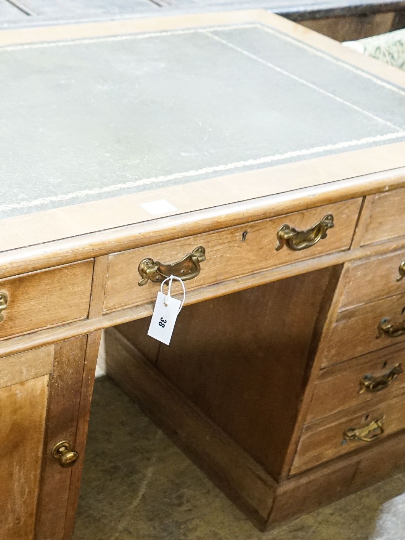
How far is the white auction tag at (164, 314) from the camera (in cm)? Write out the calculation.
Opposite edges: (176, 276), (158, 340)
Real size ≈ 10.8 cm
Size in the image = √((176 - 158)² + (340 - 276)²) = 66 px
Focal length ≈ 870 px
Distance from the camera = focal length · real size / size in the image = 870 · 10.8 / 66 = 142.4 cm
